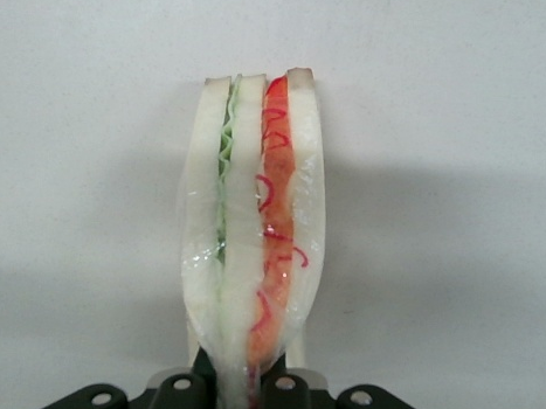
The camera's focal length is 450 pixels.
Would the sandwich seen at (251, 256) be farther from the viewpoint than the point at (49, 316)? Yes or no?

No.

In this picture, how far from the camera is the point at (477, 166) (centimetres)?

21.8 centimeters.

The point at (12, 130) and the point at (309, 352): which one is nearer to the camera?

The point at (12, 130).

